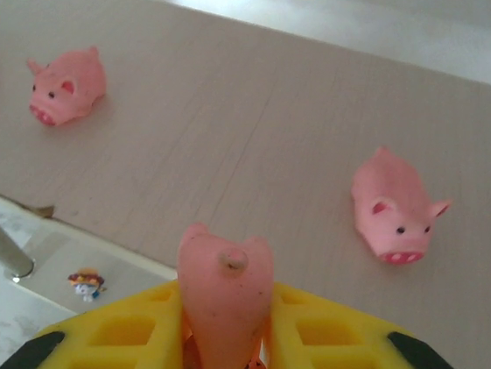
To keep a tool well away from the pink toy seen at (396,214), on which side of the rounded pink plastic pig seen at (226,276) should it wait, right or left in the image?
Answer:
Left
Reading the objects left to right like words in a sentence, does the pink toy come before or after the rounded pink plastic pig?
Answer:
After
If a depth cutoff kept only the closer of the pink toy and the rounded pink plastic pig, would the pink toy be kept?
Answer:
No
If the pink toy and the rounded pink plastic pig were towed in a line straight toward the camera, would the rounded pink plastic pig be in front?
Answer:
Yes
